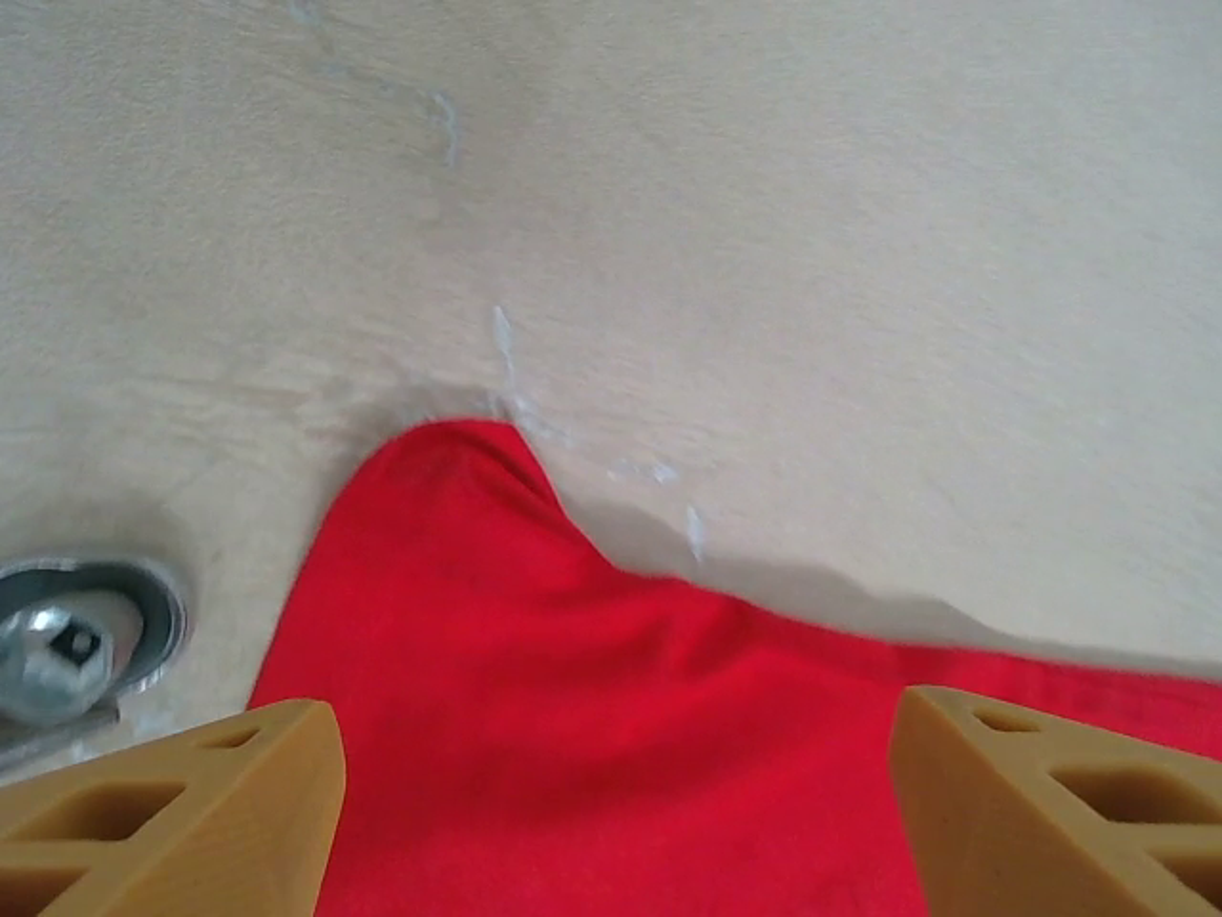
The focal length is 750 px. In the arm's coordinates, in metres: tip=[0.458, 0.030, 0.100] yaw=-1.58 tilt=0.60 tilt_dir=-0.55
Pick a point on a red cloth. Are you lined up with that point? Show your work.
Red cloth: pixel (583, 736)
Spot straight below the gripper: (498, 624)
Error right in the picture ~ 0.019 m
Error up in the picture ~ -0.026 m
Picture right, in the arm's axes = (cos(yaw), sin(yaw)) = (cos(-1.58), sin(-1.58)) = (-0.009, -1.000)
Picture up, in the arm's axes = (-sin(yaw), cos(yaw)) = (1.000, -0.009)
Move = error right * picture right + error up * picture up = 0.019 * (-0.009, -1.000) + (-0.026) * (1.000, -0.009) = (-0.026, -0.019) m
Goal = tip + move = (0.458, 0.030) + (-0.026, -0.019) = (0.432, 0.011) m
Distance to move = sqrt((-0.026)**2 + (-0.019)**2) = 0.032 m
Lined up (within 0.02 m)? 0.032 >= 0.02, so no
